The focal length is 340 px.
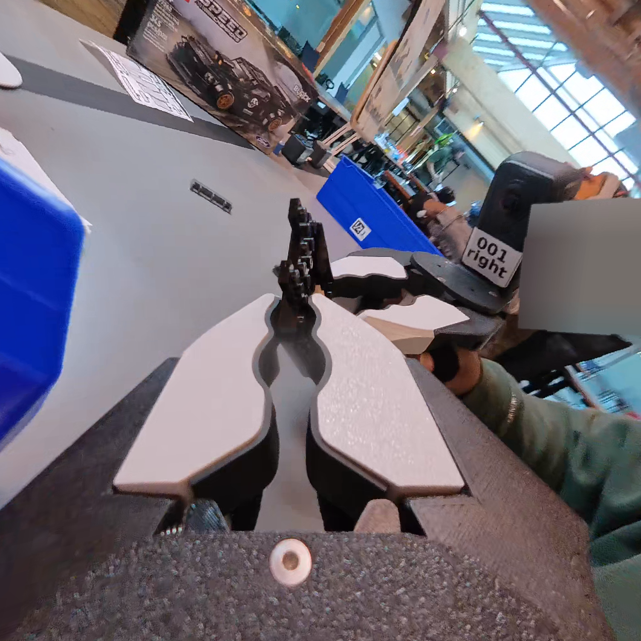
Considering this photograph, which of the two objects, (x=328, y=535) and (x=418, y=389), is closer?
(x=328, y=535)

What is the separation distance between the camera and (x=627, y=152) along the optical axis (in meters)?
4.22

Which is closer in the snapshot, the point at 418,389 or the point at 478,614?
the point at 478,614

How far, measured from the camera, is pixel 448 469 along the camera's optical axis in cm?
6.8

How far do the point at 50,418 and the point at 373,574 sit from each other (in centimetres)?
15.1

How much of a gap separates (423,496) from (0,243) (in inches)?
4.35

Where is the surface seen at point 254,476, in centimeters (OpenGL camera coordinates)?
(-1.4, -3.2, -7.0)

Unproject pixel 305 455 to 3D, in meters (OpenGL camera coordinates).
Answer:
(-0.011, -0.092, -0.231)

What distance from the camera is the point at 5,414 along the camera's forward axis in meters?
0.09

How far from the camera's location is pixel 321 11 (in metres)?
4.93

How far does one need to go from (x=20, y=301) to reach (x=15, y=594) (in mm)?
72

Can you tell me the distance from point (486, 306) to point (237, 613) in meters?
0.22

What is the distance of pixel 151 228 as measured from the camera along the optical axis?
267 millimetres

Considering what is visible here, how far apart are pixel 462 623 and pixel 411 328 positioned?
0.468 ft

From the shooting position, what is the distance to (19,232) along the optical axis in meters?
0.08

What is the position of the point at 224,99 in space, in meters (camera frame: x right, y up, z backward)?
(-0.159, 0.361, -0.558)

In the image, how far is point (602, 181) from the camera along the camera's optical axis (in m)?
0.97

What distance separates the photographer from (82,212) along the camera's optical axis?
0.738 ft

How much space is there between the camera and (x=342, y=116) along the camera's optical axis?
3.95m

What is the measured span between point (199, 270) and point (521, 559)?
0.889 feet
